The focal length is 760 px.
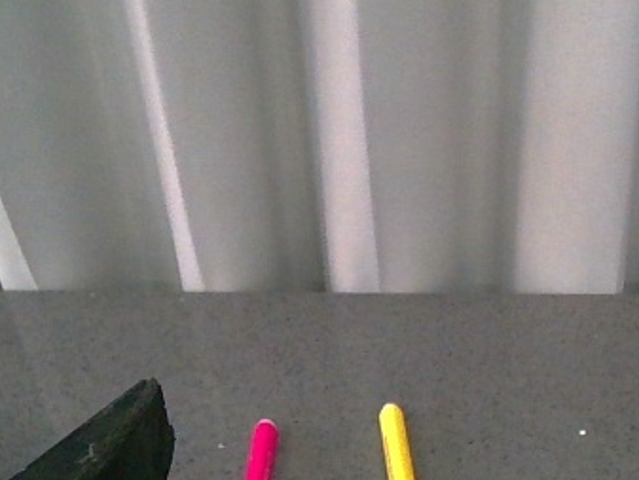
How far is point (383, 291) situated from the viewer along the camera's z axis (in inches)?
25.48

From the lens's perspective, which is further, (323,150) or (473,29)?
(323,150)

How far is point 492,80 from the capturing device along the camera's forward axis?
1.915 feet

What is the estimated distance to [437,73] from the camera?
561 mm

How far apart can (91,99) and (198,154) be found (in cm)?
11.2

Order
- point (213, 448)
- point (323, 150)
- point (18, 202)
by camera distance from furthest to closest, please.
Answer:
point (18, 202) → point (323, 150) → point (213, 448)

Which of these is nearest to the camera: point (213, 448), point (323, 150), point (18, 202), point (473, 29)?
point (213, 448)

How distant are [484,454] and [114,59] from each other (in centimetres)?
41.8

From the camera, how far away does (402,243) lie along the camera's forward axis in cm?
62.7

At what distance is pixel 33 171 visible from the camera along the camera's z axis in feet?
2.117

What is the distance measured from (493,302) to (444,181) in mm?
109

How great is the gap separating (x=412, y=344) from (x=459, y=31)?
23.9cm

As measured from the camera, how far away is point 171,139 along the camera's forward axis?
59.5 cm

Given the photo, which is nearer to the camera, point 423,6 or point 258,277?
point 423,6

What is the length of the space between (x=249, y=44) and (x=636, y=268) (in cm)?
37.7

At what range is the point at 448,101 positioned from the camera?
22.70 inches

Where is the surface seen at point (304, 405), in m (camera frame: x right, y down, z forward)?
(-0.010, 0.115, 0.531)

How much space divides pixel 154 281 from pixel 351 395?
10.66 inches

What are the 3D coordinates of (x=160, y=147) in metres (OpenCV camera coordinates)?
(-0.122, -0.072, 0.604)

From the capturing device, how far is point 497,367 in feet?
1.786

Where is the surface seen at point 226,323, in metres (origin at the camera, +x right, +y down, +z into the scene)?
(-0.074, 0.068, 0.625)

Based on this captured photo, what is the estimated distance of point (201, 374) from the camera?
1.869 feet

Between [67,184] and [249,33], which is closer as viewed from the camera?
[249,33]
